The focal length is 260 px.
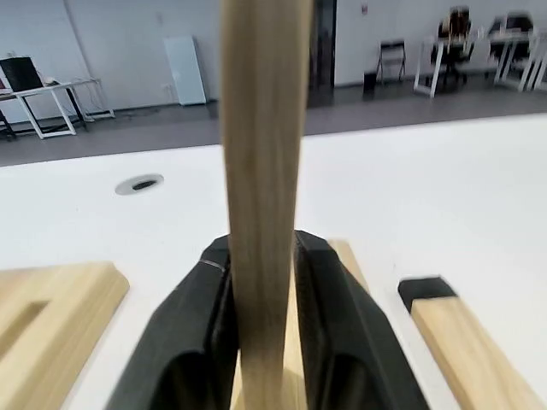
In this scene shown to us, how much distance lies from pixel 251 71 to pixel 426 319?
13.7cm

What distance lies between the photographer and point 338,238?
0.20 meters

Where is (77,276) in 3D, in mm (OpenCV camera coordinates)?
(-119, 34, 158)

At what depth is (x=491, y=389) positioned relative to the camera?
0.10 m

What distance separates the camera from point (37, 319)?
0.13m

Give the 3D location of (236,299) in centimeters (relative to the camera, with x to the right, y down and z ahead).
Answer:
(-0.9, 2.0, 6.4)

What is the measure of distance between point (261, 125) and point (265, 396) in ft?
0.27

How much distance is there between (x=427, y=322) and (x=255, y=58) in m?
0.14

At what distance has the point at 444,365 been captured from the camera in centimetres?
10.8

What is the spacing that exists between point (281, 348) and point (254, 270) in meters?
0.03

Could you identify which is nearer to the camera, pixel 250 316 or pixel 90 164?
pixel 250 316

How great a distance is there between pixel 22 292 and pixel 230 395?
158mm

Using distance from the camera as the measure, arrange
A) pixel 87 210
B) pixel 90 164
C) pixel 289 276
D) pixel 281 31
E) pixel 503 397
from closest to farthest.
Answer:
pixel 281 31 < pixel 289 276 < pixel 503 397 < pixel 87 210 < pixel 90 164

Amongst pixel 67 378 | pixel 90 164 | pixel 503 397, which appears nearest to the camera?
pixel 503 397

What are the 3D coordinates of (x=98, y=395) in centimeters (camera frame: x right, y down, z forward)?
(-8.0, 8.1, 11.9)

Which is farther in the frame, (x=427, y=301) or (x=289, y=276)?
(x=427, y=301)

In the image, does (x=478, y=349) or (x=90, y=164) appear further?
(x=90, y=164)

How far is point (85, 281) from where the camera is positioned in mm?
154

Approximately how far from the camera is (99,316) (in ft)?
0.49

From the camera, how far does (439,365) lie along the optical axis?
0.368 feet

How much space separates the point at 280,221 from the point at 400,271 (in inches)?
5.48

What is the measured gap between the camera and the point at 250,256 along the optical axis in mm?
59

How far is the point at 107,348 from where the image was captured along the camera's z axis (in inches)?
5.57
